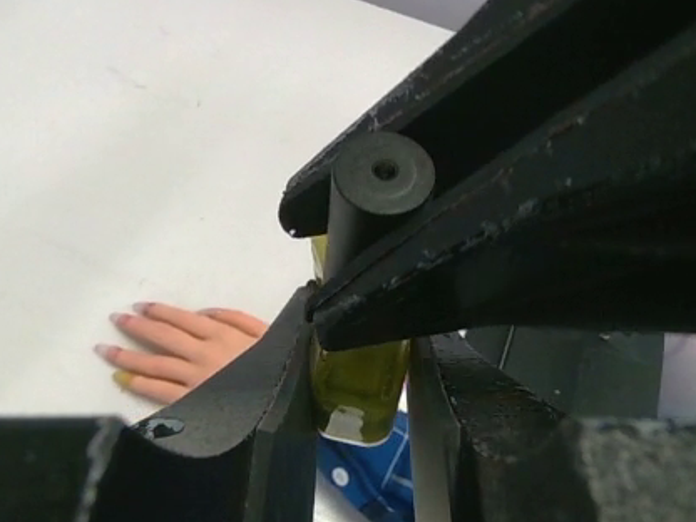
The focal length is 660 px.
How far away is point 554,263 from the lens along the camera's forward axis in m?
0.087

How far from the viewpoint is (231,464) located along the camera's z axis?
41mm

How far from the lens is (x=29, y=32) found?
743 millimetres

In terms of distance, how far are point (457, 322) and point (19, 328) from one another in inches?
19.95

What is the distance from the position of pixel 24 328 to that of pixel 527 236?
528 millimetres

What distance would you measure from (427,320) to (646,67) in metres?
0.048

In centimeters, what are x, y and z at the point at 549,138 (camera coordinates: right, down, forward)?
(2.4, -1.5, 7.7)

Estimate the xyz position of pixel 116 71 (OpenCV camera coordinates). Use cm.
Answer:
(-25.5, -20.9, 71.9)

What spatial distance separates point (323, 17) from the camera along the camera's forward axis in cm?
81.9

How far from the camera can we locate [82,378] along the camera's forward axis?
506 millimetres

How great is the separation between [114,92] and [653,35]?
2.289 feet

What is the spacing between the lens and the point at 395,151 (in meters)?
0.092

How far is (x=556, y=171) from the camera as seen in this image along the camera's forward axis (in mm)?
75

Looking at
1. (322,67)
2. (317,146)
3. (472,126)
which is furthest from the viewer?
(322,67)

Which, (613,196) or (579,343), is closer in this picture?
(613,196)

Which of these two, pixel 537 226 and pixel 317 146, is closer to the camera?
pixel 537 226

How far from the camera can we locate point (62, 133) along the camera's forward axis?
65.6cm

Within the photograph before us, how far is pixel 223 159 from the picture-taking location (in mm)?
655

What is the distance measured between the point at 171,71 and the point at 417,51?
0.295 m

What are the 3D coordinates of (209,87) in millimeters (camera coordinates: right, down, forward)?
(-151, -190, 718)

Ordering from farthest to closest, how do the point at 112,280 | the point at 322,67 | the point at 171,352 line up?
the point at 322,67, the point at 112,280, the point at 171,352

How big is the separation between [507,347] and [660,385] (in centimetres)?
13.2
